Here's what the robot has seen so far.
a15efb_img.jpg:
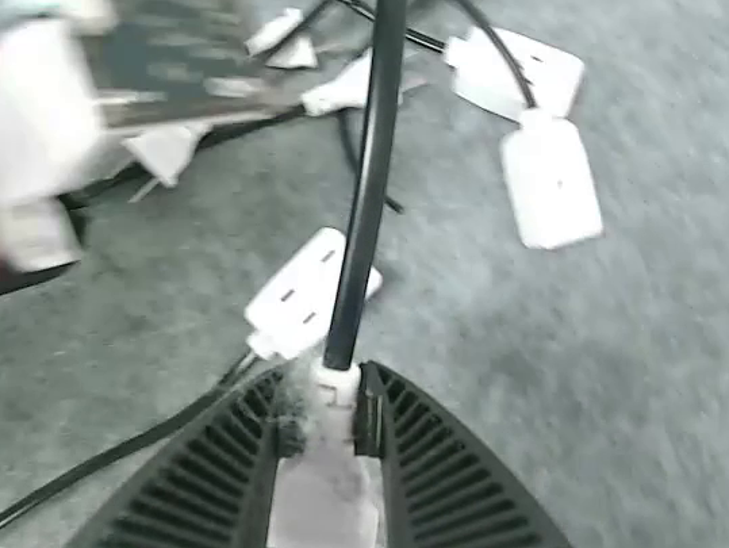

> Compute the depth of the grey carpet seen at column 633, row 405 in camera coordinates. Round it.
27 cm.
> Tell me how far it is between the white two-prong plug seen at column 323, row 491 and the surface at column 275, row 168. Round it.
17 cm.
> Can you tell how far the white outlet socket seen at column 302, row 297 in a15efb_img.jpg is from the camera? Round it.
24 cm.
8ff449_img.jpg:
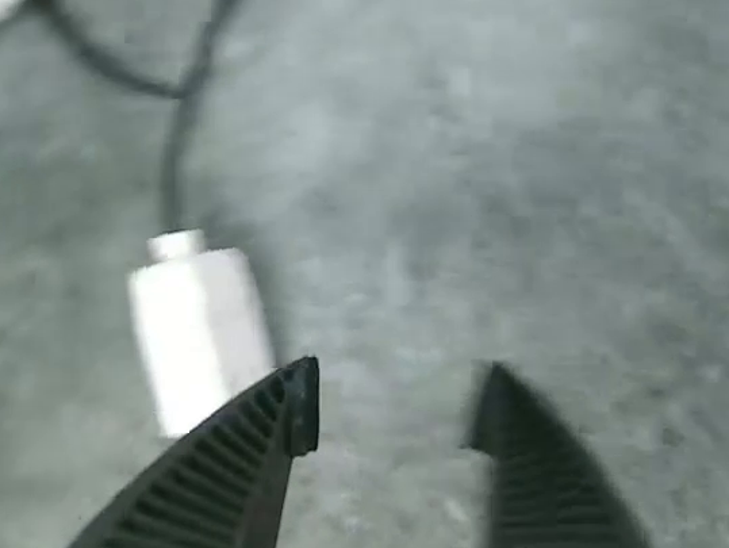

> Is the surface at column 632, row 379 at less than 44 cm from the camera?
Yes.
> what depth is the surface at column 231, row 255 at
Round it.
19 cm.
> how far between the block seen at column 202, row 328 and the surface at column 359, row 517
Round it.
8 cm.
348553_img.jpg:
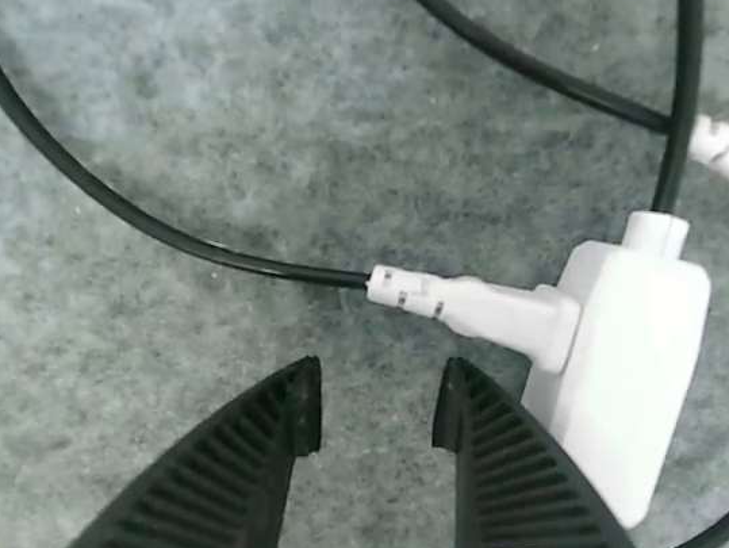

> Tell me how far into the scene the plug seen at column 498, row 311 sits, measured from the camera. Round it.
12 cm.
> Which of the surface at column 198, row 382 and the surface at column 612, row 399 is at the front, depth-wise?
The surface at column 612, row 399.
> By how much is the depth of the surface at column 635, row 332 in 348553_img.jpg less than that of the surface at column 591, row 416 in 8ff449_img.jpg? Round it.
9 cm.
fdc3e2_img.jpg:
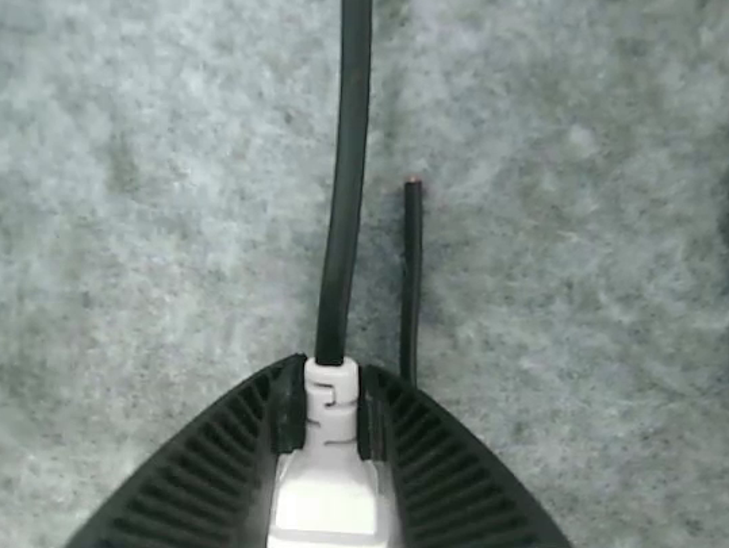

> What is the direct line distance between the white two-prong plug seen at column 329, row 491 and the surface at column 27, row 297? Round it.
7 cm.
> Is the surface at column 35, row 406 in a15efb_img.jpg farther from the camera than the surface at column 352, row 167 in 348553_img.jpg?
Yes.
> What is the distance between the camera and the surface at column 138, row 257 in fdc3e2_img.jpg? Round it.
13 cm.
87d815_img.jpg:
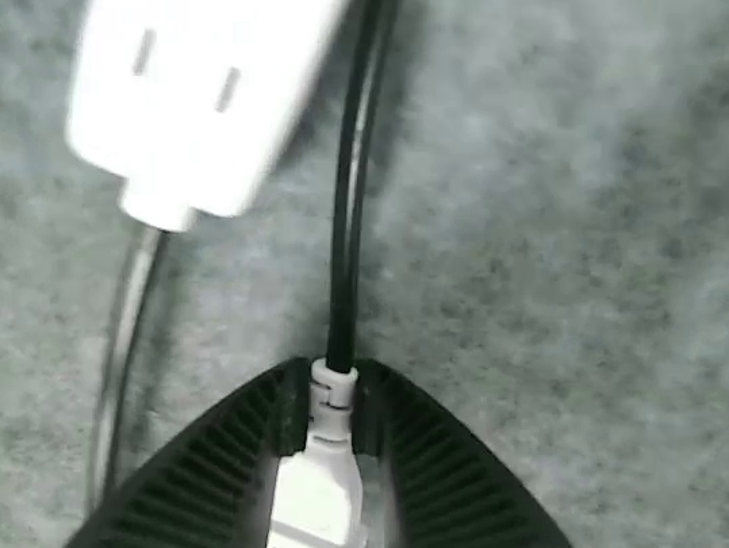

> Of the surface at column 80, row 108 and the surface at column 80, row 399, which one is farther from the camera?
The surface at column 80, row 399.
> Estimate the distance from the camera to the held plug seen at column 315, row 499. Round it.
13 cm.
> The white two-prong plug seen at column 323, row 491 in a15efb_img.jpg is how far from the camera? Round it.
13 cm.
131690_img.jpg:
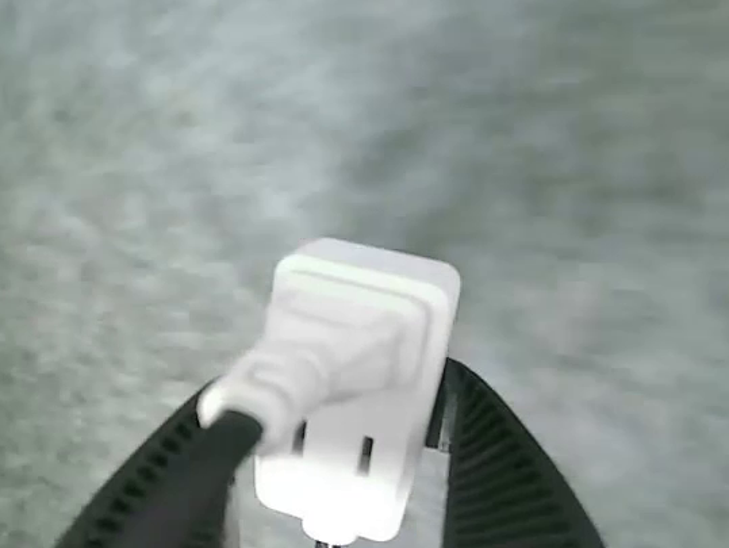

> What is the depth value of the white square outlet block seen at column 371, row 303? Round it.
11 cm.
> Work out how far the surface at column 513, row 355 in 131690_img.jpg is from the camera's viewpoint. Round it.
17 cm.
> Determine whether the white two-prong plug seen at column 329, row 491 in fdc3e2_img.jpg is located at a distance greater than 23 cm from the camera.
No.
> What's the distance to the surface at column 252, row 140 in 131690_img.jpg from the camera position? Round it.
15 cm.
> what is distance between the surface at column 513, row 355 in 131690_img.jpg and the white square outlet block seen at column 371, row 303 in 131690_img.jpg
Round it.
8 cm.
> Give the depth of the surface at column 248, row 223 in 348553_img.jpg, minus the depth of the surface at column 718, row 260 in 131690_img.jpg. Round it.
-3 cm.
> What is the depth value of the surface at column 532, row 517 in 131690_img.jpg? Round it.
9 cm.
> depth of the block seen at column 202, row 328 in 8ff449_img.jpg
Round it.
18 cm.
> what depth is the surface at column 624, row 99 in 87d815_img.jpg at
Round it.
11 cm.
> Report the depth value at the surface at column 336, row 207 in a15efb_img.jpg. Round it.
27 cm.
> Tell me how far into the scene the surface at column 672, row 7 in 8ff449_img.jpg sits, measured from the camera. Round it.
19 cm.
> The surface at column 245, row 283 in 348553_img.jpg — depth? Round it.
13 cm.
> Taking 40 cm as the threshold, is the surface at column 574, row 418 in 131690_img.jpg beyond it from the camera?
No.
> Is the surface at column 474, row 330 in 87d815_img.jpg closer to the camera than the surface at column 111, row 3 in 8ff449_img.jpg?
Yes.
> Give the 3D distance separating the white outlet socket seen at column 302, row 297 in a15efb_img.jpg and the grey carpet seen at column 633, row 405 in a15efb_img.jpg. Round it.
15 cm.
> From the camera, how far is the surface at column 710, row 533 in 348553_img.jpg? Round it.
13 cm.
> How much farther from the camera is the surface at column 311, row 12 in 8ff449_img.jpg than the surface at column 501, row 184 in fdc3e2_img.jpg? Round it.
6 cm.
